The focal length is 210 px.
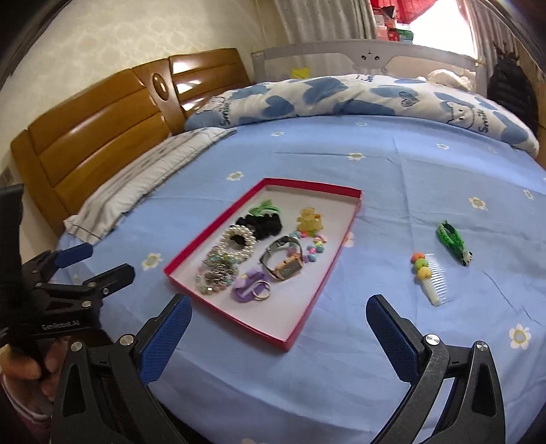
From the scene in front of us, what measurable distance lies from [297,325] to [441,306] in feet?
0.586

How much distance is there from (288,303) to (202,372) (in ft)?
0.426

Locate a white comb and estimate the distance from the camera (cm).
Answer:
[435, 278], 21.4 cm

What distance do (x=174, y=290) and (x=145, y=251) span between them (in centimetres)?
14.8

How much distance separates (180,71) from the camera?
0.911 m

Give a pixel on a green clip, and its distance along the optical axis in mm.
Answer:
[450, 240], 238 mm

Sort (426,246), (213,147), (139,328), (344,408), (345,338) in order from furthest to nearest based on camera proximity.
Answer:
(213,147), (426,246), (139,328), (345,338), (344,408)

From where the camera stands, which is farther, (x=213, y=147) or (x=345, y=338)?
(x=213, y=147)

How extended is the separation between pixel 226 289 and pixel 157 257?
0.173m

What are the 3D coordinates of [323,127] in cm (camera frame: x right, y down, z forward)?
(17.0, -39.9, 69.8)

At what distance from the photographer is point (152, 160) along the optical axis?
66.4 cm

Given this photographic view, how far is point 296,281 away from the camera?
0.260 metres

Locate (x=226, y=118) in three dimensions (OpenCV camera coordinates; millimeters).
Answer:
(-248, -564, 890)

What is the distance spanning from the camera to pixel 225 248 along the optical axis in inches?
12.36

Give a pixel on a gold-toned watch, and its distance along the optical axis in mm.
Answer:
(286, 264), 252 mm

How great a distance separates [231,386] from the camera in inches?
6.62

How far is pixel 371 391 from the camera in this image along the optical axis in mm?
140

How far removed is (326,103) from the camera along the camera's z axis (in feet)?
2.534

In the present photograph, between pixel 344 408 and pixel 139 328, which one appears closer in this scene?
pixel 344 408

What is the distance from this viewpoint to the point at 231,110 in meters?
0.874
